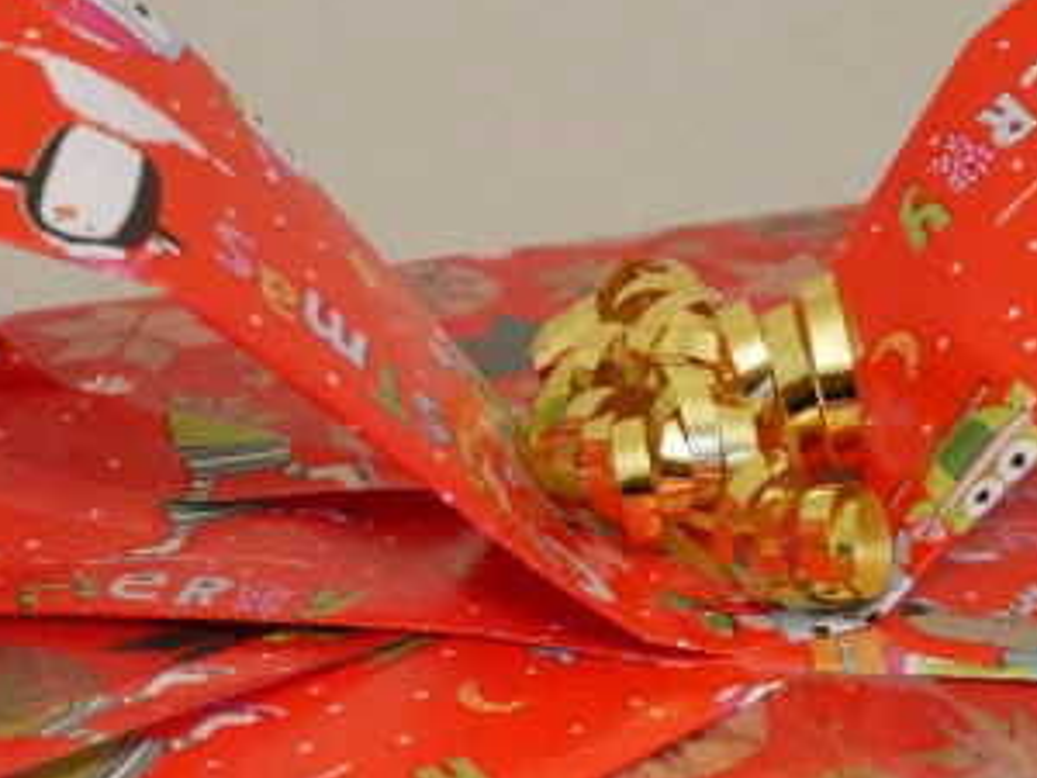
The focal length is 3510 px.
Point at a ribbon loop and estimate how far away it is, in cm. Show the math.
Position in the image: (717, 433)
Endpoints: (561, 312), (893, 568)
Apparent span = sqrt((893 - 561)^2 + (568 - 312)^2) = 419 px
Actual span ≈ 5.0 cm
Distance = focal length * actual span / apparent span = 3510 * 5.0 / 419 = 41.9 cm
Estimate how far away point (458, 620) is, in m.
0.397
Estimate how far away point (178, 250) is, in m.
0.360
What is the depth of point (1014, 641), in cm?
40.1
